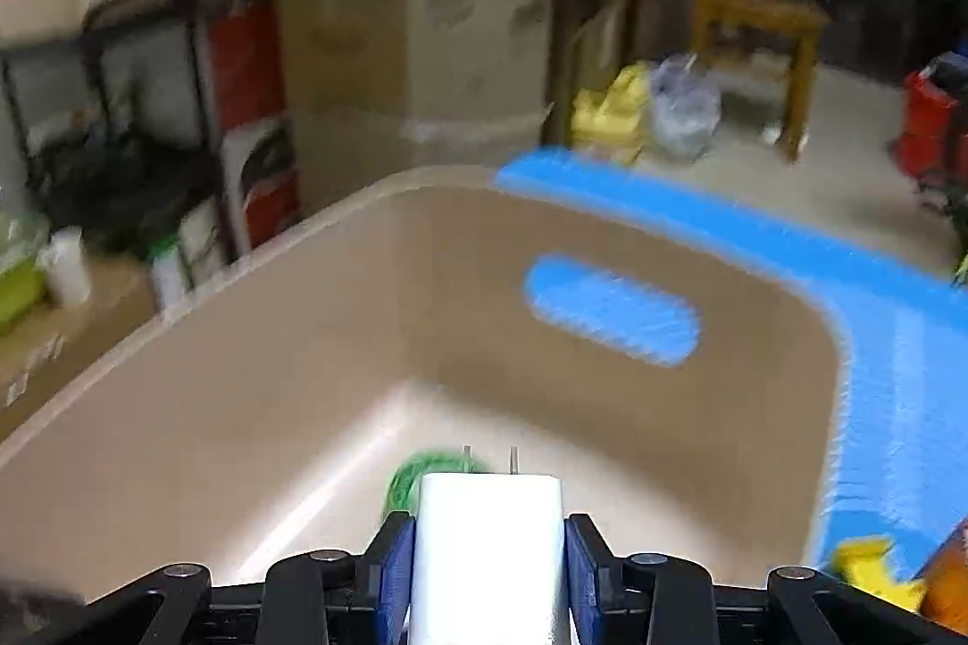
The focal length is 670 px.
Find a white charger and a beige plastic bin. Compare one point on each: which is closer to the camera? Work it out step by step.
White charger: pixel (487, 582), depth ≈ 12.1 cm
Beige plastic bin: pixel (244, 434), depth ≈ 25.2 cm
Depths: 12.1 < 25.2
Closer to the camera: white charger
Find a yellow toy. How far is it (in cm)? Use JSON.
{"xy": [859, 562], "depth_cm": 25.9}
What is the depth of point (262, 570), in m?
0.266
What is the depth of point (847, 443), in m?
0.334
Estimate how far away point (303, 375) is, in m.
0.273
